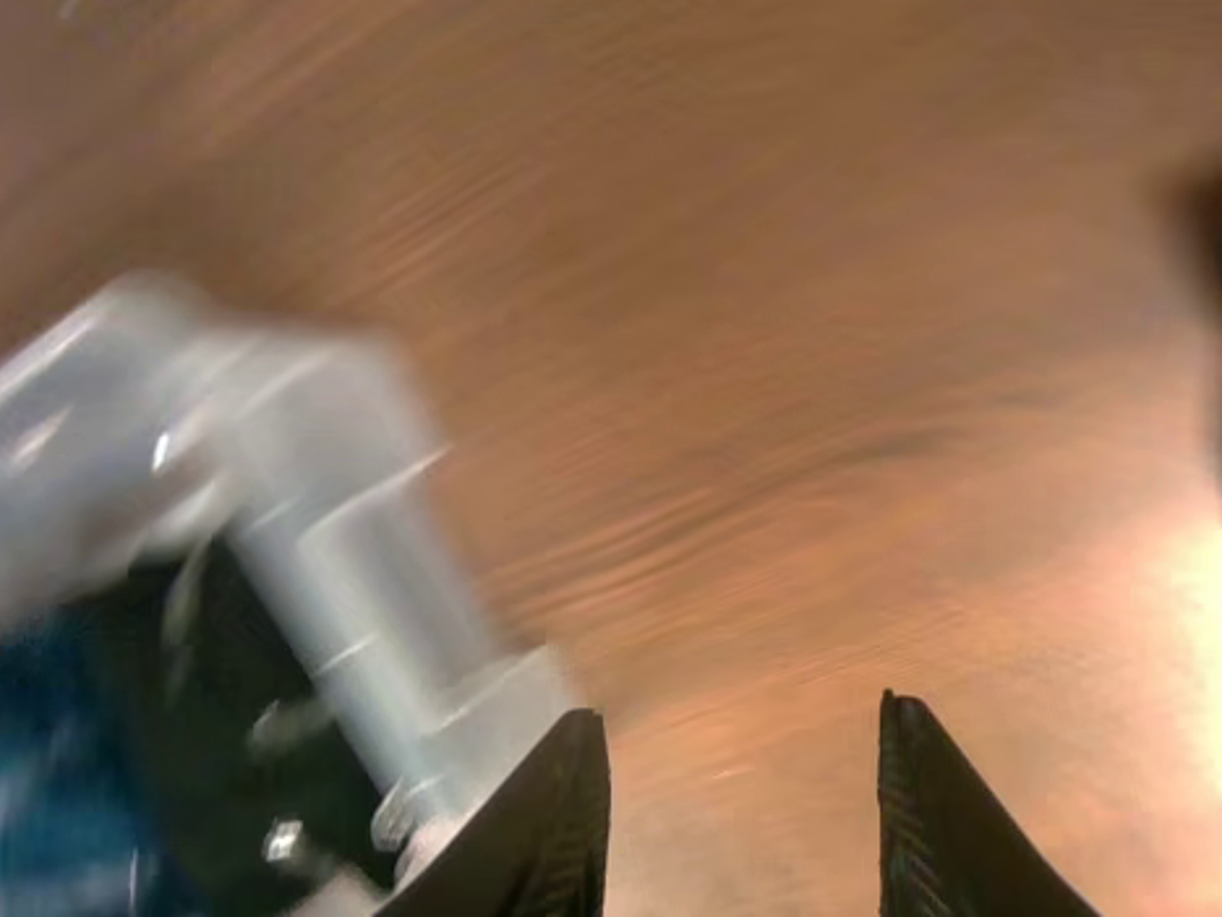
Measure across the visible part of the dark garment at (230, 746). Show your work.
Real size ≈ 8.5 cm
Edges: (152, 793), (314, 697)
Size in pixels = √((314 - 152)² + (793 - 697)²) = 188 px
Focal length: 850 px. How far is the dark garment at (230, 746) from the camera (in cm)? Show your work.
Depth = focal length · real size / size in pixels = 850 · 8.5 / 188 = 38.4 cm
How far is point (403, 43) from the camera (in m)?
0.377
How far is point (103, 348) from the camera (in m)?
0.431
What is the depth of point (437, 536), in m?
0.412
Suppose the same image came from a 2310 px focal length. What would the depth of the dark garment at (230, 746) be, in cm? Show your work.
Depth = focal length · real size / size in pixels = 2310 · 8.5 / 188 = 104.4 cm
